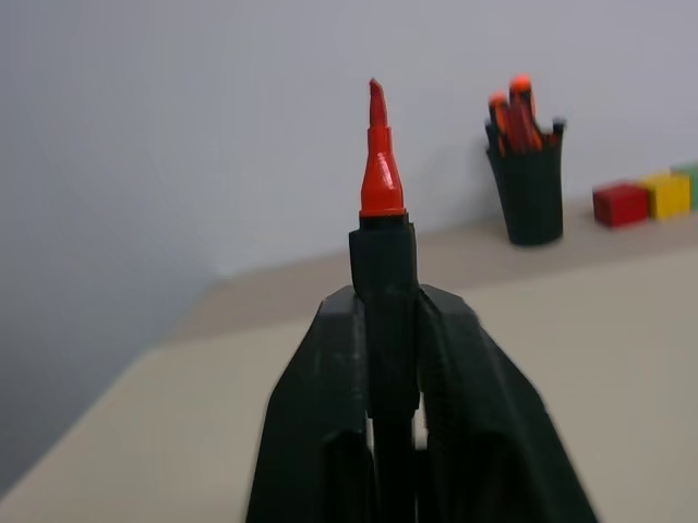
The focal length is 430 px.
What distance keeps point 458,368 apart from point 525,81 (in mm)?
483

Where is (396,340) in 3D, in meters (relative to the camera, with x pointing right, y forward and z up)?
(0.010, 0.092, -0.016)

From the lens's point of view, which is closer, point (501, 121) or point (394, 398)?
point (394, 398)

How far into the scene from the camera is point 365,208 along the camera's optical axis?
0.315ft

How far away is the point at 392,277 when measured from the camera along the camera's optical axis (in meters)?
0.092

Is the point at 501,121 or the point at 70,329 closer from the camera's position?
the point at 501,121

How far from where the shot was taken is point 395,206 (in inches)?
3.74

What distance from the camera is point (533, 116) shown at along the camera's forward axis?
468 millimetres

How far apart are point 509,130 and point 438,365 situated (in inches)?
18.36

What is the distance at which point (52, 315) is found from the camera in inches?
31.68

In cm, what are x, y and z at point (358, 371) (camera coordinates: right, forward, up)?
(0.2, 6.6, -1.7)

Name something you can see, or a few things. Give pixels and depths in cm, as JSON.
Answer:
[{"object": "red marker", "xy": [381, 162], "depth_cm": 9.6}]

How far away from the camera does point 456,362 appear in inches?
2.66

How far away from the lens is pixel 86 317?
2.616ft

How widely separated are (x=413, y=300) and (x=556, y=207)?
1.514 feet

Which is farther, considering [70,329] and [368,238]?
[70,329]

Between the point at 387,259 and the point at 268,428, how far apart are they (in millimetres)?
43

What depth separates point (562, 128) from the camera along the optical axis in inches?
18.21
